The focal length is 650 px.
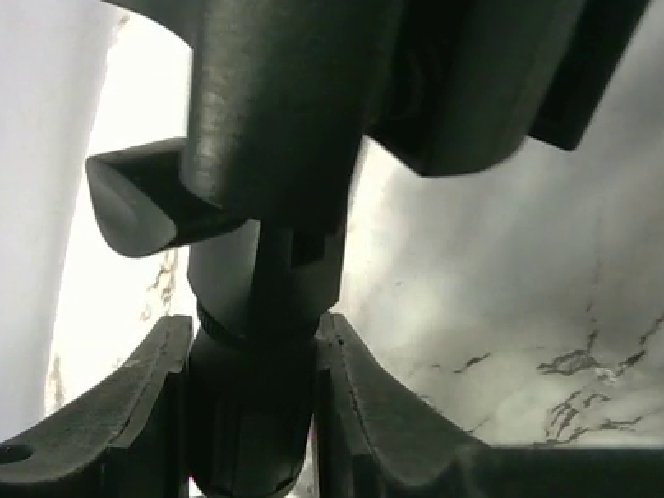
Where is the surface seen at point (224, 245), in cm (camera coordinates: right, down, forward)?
(-1.7, -0.1, 10.3)

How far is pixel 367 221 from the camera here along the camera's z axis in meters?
0.182

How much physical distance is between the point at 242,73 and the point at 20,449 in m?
0.049

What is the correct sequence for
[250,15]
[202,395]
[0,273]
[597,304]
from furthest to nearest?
[0,273]
[597,304]
[202,395]
[250,15]

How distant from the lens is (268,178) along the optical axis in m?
0.076

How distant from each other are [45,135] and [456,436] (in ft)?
0.936

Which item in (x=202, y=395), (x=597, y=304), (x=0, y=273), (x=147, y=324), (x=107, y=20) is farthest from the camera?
(x=0, y=273)

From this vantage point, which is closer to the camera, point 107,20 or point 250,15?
point 250,15

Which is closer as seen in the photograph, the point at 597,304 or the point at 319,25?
the point at 319,25

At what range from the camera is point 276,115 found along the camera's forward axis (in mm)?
71

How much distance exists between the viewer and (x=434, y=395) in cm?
17.9

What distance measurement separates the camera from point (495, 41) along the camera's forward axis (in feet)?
0.247

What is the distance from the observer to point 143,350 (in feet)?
0.374

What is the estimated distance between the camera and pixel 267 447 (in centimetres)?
12.0

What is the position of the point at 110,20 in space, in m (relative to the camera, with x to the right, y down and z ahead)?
(-0.093, -0.097, 0.265)

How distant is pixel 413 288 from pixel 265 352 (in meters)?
0.071

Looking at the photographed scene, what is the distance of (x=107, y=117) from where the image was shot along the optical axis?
11.50 inches

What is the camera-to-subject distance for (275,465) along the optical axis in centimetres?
12.2

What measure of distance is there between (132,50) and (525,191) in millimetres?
184

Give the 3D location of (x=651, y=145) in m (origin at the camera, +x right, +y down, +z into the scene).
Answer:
(0.058, -0.019, 0.121)

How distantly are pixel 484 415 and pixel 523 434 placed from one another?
11mm

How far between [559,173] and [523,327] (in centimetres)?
3.7

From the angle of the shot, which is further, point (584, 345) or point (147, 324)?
point (147, 324)
